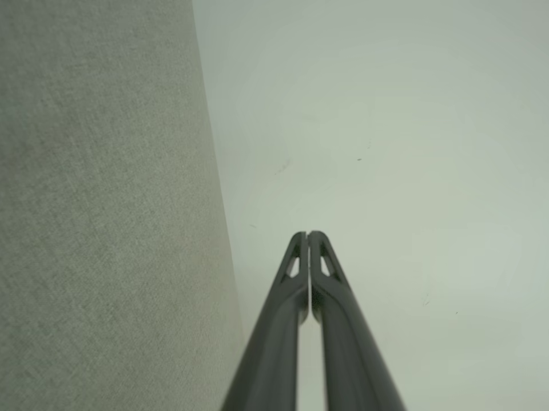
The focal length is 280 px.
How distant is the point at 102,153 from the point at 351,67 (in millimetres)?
409

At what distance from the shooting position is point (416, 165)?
1.638 feet

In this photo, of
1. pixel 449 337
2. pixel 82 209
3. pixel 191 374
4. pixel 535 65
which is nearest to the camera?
pixel 82 209

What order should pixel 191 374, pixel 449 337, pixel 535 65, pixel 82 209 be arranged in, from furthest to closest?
1. pixel 449 337
2. pixel 535 65
3. pixel 191 374
4. pixel 82 209

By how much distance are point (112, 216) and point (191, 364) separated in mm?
178

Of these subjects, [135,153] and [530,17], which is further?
[530,17]

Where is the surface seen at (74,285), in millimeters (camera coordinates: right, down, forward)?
(-106, 42, 158)

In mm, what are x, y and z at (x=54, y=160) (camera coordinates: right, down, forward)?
(-109, -23, 146)

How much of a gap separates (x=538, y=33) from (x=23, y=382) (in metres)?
0.65

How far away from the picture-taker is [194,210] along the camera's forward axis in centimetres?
29.4

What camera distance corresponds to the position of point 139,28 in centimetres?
20.8

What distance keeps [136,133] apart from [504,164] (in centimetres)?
56.8

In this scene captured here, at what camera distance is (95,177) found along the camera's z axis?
171 mm

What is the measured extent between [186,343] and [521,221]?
60.9 cm

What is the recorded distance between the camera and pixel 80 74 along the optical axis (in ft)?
0.52

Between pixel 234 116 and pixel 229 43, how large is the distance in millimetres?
124

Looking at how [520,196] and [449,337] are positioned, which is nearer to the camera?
[520,196]

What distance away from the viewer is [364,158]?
20.41 inches

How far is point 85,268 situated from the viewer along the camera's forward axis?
0.17m

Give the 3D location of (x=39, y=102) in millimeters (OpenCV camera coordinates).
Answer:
(-110, -48, 137)

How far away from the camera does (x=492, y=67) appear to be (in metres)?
0.40

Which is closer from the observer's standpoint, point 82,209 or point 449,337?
point 82,209

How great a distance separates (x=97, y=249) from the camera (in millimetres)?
174
